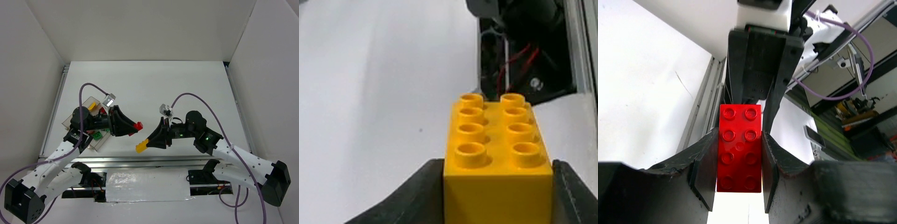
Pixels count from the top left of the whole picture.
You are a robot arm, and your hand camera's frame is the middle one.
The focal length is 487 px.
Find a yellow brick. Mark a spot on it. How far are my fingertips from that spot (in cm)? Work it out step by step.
Where the fingertips would meet: pixel (498, 171), depth ≈ 14.9 cm
Yellow brick: pixel (499, 161), depth ≈ 14.1 cm
Ahead = object depth − fingertip depth = 14.1 − 14.9 = -0.8 cm
Right of the fingertips ≈ 0.1 cm
Down from the fingertips ≈ -0.4 cm
Straight-line distance = √(ahead² + right² + down²) = √((-0.8)² + 0.1² + (-0.4)²) = 0.9 cm
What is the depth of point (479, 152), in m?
0.14
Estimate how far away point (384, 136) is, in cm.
57.9
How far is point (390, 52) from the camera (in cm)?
66.0
